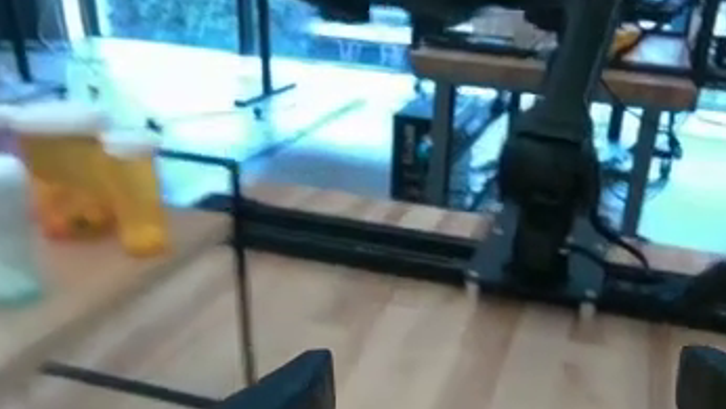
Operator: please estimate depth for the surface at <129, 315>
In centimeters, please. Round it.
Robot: Estimated at 59 cm.
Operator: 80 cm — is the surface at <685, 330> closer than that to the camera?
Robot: yes
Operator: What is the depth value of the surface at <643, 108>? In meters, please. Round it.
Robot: The camera is 1.76 m from the surface at <643, 108>.
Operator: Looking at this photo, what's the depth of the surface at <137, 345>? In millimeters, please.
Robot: About 553 mm.
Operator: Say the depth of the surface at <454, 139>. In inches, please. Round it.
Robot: Depth: 84 in.
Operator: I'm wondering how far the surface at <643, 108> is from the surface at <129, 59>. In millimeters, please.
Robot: About 4255 mm apart.
